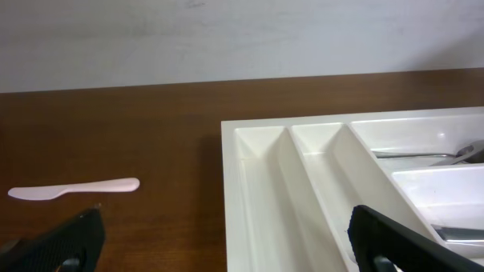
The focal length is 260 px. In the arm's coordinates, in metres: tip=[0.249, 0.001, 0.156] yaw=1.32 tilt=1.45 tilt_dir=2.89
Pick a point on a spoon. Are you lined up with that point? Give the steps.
Spoon: at (470, 154)
Going straight down, the gripper lands: below the image
Gap right in the image ≈ 0.330 m
Gap up in the image ≈ 0.219 m
Image right, in the arm's axes = (cos(yaw), sin(yaw)) = (cos(1.32), sin(1.32)) = (0.248, 0.969)
Image up, in the arm's axes = (-sin(yaw), cos(yaw)) = (-0.969, 0.248)
Move = gap right * image right + gap up * image up = 0.330 * (0.248, 0.969) + 0.219 * (-0.969, 0.248) = (-0.130, 0.374) m
Target = tip + move = (0.249, 0.001) + (-0.130, 0.374) = (0.119, 0.375) m
Length of the move = sqrt((-0.130)^2 + 0.374^2) = 0.396 m
Lined up (within 0.02 m)? 0.396 >= 0.02, so no
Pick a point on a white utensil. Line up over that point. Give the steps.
White utensil: at (127, 184)
Going straight down, the gripper lands: below the image
Gap right in the image ≈ -0.139 m
Gap up in the image ≈ 0.184 m
Image right, in the arm's axes = (cos(yaw), sin(yaw)) = (cos(1.32), sin(1.32)) = (0.248, 0.969)
Image up, in the arm's axes = (-sin(yaw), cos(yaw)) = (-0.969, 0.248)
Move = gap right * image right + gap up * image up = -0.139 * (0.248, 0.969) + 0.184 * (-0.969, 0.248) = (-0.213, -0.089) m
Target = tip + move = (0.249, 0.001) + (-0.213, -0.089) = (0.036, -0.088) m
Length of the move = sqrt((-0.213)^2 + (-0.089)^2) = 0.231 m
Lined up already (within 0.02 m)? 0.231 >= 0.02, so no
